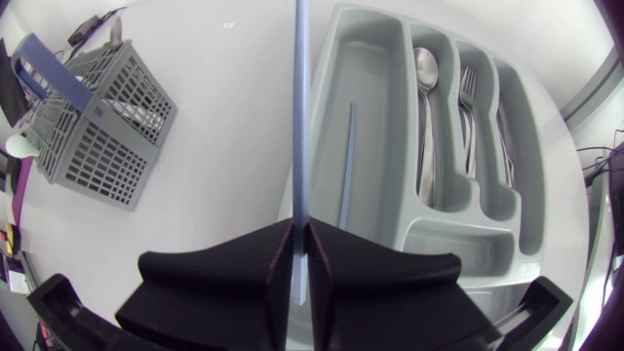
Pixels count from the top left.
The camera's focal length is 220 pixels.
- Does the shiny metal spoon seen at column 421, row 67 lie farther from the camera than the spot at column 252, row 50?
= nope
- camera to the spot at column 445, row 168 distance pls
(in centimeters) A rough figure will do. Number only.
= 19
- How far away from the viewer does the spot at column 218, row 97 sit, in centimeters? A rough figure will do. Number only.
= 25
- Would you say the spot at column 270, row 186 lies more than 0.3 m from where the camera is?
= nope
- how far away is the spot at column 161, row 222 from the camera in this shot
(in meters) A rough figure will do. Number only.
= 0.19
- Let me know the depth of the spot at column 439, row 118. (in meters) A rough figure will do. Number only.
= 0.21
